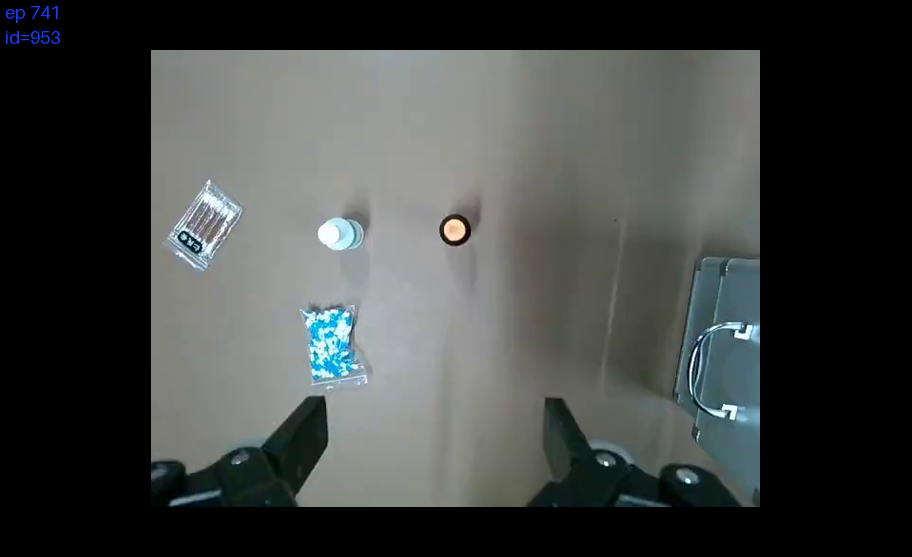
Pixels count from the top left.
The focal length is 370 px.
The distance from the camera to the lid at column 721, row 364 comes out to 45 centimeters.
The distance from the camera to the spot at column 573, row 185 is 58 centimeters.
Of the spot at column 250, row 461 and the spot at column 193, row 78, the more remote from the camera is the spot at column 193, row 78.
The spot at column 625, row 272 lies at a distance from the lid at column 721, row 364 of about 19 centimeters.
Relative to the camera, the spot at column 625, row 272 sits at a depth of 60 centimeters.
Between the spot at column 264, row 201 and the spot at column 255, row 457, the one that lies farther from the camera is the spot at column 264, row 201.
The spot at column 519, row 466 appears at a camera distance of 64 centimeters.
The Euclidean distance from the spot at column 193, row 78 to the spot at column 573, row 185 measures 62 centimeters.
